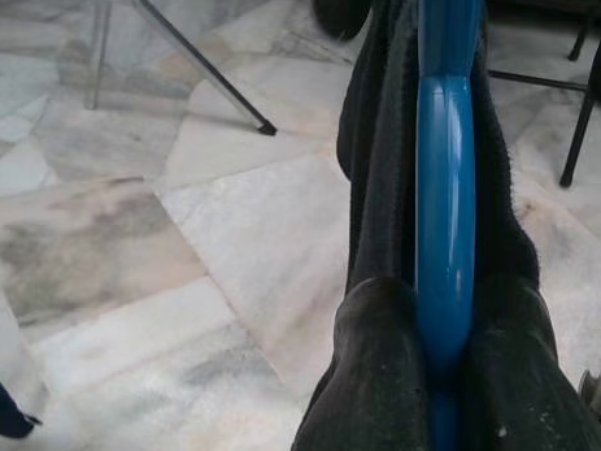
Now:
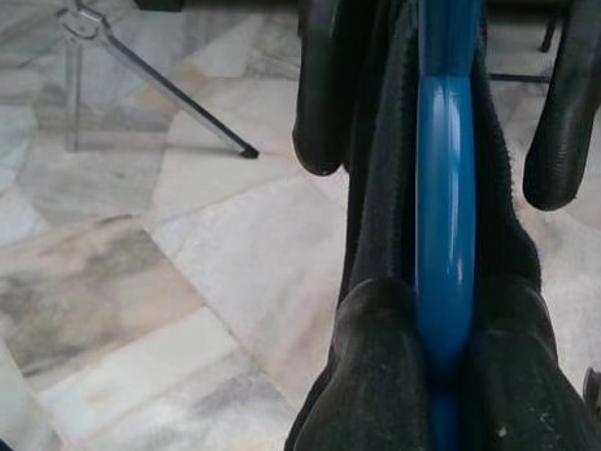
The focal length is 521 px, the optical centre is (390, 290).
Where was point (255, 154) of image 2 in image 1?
[272, 130]
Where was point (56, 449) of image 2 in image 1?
[43, 401]
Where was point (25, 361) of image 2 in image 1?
[22, 311]
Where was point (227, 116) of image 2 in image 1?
[249, 90]
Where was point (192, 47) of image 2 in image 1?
[222, 19]
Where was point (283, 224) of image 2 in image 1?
[293, 203]
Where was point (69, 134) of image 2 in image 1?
[89, 92]
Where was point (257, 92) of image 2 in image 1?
[281, 71]
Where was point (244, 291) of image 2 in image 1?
[248, 265]
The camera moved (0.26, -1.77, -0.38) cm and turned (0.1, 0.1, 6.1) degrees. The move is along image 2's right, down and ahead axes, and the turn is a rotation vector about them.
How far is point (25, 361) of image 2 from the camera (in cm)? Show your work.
In image 1: (22, 311)
Lens distortion: small
Corrected for the turn = (22, 311) rotated by (-0.1, -0.1, -6.1) degrees = (25, 351)
Shift in y = 351 - 361 = -10 px
Pixels from centre = 351 - 290 = 61 px
Depth = (focal length * move down - pixels from centre * move ahead) / shift = (521 * (-1.77) - 61 * (-0.38)) / (-10) = (-922.17 - (-23.18)) / (-10) = -898.99 / (-10) = 89.9 cm
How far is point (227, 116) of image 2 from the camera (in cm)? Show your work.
In image 1: (249, 90)
Lens distortion: small
Corrected for the turn = (249, 90) rotated by (-0.1, -0.1, -6.1) degrees = (228, 107)
Shift in y = 107 - 116 = -9 px, too small to triangulate
Estimated depth: about 118.9 cm
